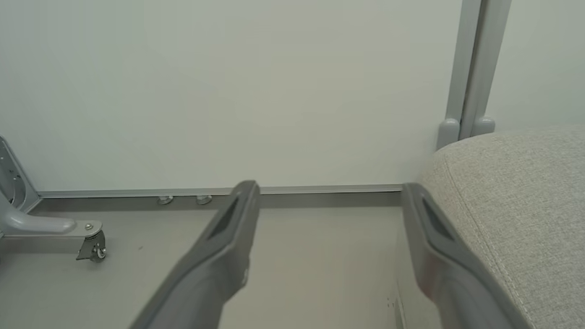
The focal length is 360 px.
Looking at point (103, 17) and point (68, 214), what sits nearer the lens is point (103, 17).
The camera is separated from point (22, 221) by 31.2 in.
In this photo, of point (524, 13) and point (422, 145), the more distant one is point (422, 145).
The actual distance between point (84, 144) and point (422, 145) is close to 29.9 in.
